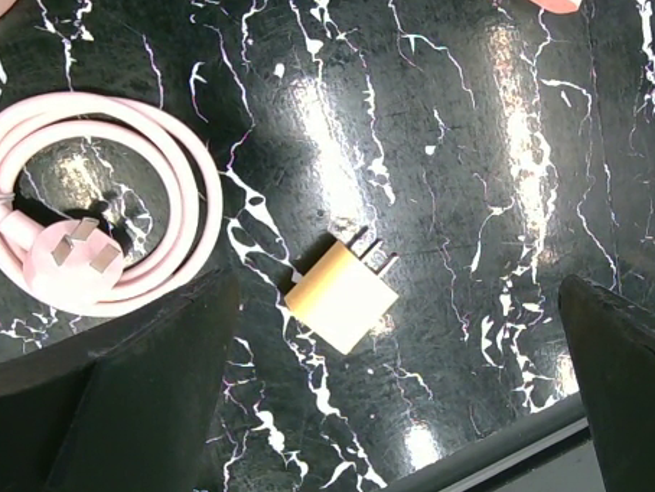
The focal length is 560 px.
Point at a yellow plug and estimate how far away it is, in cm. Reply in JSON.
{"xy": [339, 297], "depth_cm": 28.3}
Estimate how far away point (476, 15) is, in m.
0.303
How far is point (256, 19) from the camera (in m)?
0.266
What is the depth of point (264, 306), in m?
0.298
